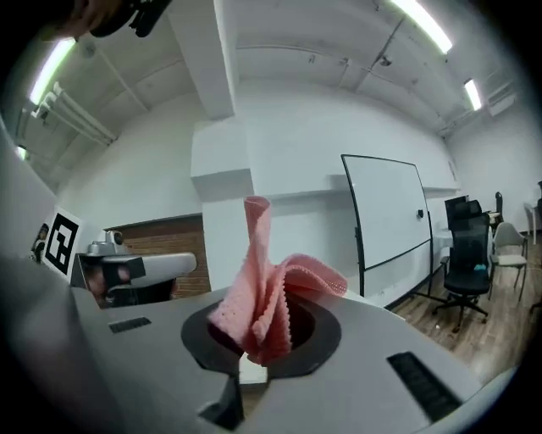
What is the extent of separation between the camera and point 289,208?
3.532 feet

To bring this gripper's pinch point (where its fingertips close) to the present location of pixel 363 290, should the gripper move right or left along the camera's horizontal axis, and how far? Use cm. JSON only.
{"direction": "right", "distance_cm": 68.1}

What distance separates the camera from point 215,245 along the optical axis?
2.728 ft

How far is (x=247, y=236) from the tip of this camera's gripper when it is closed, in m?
0.76

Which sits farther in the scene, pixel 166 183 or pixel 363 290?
pixel 166 183

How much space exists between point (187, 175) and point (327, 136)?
1312 mm

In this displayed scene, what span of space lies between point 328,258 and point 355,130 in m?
1.40

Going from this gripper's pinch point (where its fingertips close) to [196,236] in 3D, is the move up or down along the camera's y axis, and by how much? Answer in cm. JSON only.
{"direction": "down", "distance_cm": 10.8}

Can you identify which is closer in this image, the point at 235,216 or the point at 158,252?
the point at 235,216

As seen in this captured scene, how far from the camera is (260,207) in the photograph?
0.10m

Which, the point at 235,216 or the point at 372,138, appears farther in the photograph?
the point at 372,138

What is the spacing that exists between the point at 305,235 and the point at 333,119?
4.127ft

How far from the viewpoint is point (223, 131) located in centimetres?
79.1

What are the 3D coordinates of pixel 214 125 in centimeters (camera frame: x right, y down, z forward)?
(-42.3, -69.5, 79.5)

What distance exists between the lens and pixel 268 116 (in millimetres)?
1030

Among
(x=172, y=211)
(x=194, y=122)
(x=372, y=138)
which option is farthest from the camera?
(x=372, y=138)

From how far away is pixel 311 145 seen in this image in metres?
1.02

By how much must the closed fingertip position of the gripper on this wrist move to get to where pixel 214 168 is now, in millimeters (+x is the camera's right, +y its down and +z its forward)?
(-351, -371, 641)

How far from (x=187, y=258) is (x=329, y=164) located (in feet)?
3.86

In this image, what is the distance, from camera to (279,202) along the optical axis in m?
1.08

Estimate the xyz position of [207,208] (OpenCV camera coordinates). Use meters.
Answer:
(-0.455, -0.072, 0.856)

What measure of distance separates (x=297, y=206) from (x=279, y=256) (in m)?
0.45

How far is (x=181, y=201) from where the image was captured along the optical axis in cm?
89.2

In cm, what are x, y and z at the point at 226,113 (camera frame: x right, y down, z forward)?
(-33.9, -80.4, 78.9)

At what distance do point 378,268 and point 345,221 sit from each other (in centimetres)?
66.0

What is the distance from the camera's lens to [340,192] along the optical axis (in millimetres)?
1097

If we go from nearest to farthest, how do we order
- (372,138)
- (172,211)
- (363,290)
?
(363,290) < (172,211) < (372,138)
